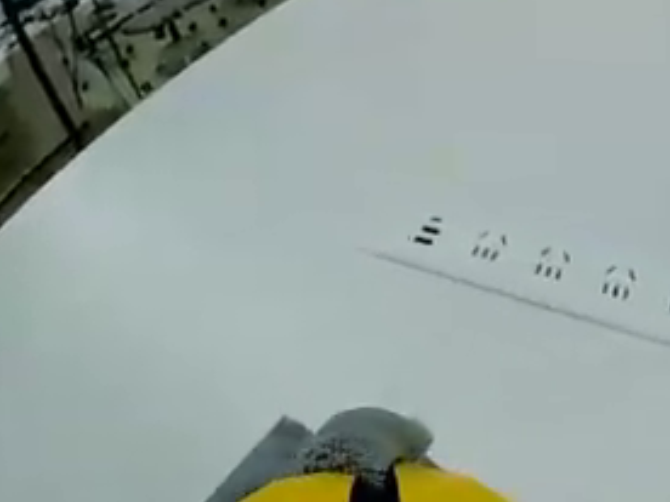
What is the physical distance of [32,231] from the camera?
508 millimetres

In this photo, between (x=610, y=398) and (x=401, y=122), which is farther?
(x=401, y=122)

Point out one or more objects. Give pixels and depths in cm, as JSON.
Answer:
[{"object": "bare white tabletop", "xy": [576, 110], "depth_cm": 38.9}]

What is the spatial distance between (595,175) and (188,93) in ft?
1.656

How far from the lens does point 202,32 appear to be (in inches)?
117.77

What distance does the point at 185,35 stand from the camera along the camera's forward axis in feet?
9.536

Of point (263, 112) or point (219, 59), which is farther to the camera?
point (219, 59)

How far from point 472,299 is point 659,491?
154 mm

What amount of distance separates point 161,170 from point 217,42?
2.603m

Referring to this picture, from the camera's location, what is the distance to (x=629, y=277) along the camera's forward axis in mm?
268

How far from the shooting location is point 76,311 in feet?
1.276

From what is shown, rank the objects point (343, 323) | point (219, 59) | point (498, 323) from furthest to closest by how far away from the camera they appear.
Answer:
point (219, 59) > point (343, 323) > point (498, 323)

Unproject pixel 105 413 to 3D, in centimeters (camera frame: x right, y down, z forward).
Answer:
(-15.5, 10.9, 30.9)

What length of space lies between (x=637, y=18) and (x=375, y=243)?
1.445 feet

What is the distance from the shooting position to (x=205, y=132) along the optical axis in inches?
21.09

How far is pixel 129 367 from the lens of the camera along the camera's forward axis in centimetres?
33.1

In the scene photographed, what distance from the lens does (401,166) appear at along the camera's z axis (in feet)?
1.305

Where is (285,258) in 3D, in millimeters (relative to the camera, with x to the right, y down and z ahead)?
(-35, 5, 363)
